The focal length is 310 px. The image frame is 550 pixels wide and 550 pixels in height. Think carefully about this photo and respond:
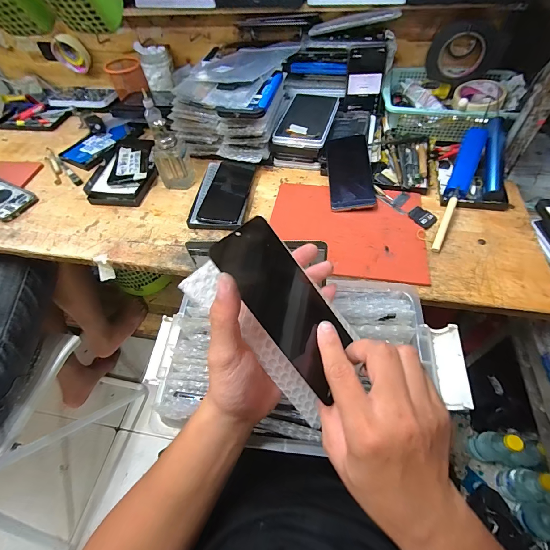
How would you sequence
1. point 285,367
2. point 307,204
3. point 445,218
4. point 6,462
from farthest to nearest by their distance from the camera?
point 6,462
point 307,204
point 445,218
point 285,367

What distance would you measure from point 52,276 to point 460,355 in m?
0.78

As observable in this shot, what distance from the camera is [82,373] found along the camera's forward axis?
3.341 feet

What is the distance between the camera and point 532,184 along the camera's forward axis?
673mm

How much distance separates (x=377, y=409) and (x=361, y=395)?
0.01 meters

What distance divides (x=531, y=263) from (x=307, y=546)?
46.2 cm

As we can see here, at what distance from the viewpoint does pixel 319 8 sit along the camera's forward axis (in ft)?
1.89

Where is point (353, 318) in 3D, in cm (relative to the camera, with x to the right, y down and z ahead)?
(9.1, 5.1, 35.6)

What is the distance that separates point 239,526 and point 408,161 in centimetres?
61.4

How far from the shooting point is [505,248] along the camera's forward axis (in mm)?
465

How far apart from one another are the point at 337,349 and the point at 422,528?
130 mm

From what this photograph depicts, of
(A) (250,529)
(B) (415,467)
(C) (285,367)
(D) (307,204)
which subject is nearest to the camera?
(B) (415,467)

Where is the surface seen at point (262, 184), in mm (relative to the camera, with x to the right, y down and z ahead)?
(-24, -175, 591)

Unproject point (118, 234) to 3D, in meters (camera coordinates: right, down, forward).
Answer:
(-0.275, -0.071, 0.540)

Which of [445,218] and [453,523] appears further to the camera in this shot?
[445,218]

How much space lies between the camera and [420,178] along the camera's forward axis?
0.55m

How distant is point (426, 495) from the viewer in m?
0.21

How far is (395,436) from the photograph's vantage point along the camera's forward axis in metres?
0.20

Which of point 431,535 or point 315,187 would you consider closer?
point 431,535

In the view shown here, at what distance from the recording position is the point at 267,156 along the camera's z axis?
596mm

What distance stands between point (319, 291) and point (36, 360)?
2.471ft

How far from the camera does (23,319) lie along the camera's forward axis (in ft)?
2.02

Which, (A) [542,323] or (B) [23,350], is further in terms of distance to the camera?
(B) [23,350]
